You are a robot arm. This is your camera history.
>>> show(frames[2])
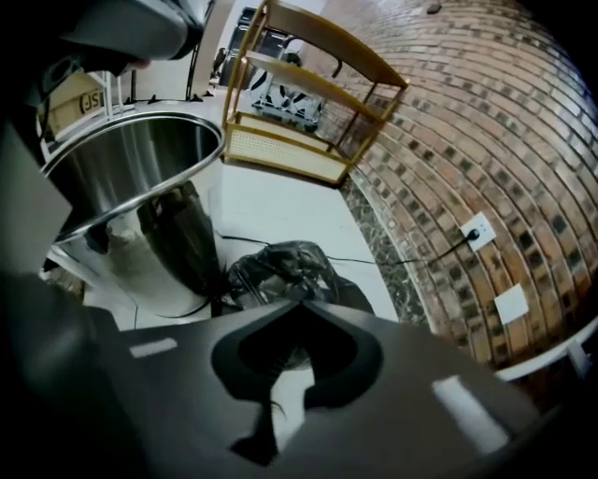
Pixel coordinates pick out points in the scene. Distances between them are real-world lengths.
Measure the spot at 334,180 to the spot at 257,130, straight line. Best guess: 47.6 cm.
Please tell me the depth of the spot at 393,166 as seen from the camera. I'd say 53.8 cm.
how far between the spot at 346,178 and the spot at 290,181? About 35.8 cm apart.
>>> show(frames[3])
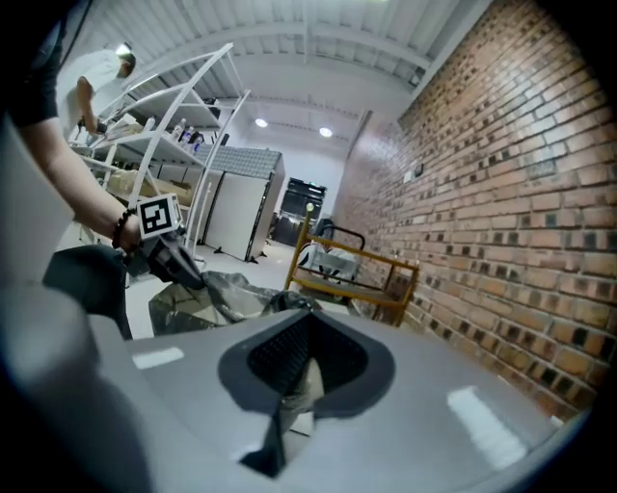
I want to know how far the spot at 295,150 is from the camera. 508.7 cm from the camera.
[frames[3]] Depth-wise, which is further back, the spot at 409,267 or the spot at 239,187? The spot at 239,187 lies farther out.
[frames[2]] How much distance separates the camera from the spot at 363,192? Somewhere near 68.9 cm.
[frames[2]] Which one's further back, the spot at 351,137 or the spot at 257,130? The spot at 351,137, it's more distant.
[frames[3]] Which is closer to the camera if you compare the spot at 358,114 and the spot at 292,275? It looks like the spot at 292,275 is nearer.
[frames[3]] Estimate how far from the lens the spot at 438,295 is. Estimated at 54.3 cm.
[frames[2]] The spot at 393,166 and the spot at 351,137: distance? Close to 40.6 cm.
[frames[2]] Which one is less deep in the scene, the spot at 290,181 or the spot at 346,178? The spot at 290,181, by the look of it.
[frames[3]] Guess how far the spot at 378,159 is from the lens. Around 195.8 cm.
